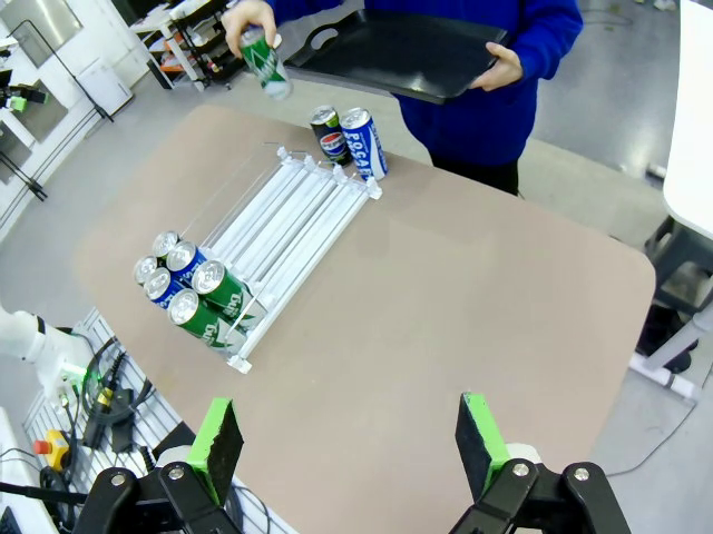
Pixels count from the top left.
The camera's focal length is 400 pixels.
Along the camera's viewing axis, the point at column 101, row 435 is 78 centimeters out.
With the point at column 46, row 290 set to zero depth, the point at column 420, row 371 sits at -179 centimeters.
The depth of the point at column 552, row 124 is 182 centimeters.
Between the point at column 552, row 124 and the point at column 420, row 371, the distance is 183 centimeters.
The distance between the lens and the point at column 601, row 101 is 181 centimeters.
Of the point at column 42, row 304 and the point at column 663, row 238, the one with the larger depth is the point at column 42, row 304.
